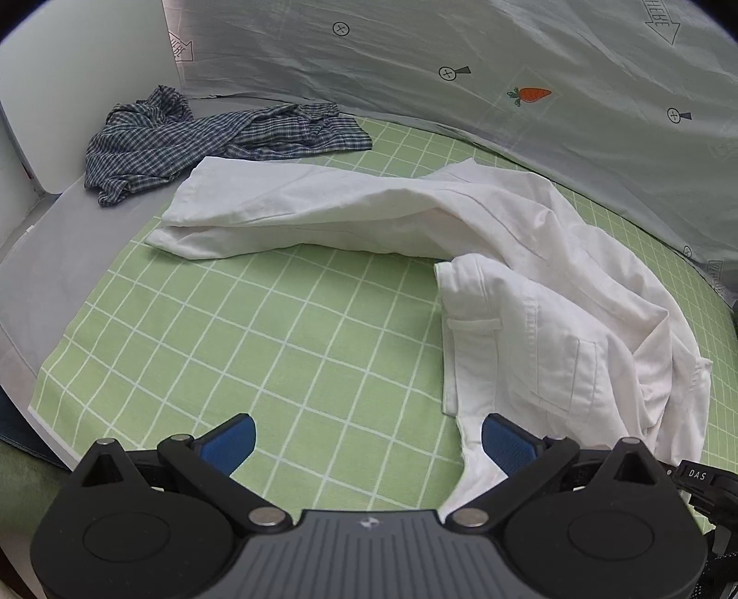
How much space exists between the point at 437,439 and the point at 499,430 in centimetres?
15.4

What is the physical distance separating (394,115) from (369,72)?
0.302 ft

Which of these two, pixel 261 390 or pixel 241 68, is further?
pixel 241 68

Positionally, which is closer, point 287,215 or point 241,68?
point 287,215

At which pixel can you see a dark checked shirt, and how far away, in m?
(203, 138), 0.391 m

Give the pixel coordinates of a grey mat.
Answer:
(60, 258)

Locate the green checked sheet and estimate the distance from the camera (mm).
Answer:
(277,350), 287 mm

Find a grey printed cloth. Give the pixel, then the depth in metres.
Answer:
[508,69], 0.380 metres

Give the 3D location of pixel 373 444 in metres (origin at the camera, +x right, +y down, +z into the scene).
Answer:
(0.004, 0.083, 0.257)

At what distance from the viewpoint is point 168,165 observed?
37.3 centimetres

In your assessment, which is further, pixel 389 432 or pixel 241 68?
pixel 241 68

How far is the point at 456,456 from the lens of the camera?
0.850 ft

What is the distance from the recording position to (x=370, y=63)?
17.11 inches

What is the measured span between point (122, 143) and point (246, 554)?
1.838 feet

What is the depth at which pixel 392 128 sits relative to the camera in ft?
1.626

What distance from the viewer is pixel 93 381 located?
0.250 meters

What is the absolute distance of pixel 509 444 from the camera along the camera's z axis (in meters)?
0.110

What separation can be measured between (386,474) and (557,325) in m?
0.169

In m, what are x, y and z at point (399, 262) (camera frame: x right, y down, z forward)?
(0.032, -0.076, 0.349)

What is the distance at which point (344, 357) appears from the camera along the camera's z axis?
29.0 cm

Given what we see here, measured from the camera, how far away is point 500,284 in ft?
0.800
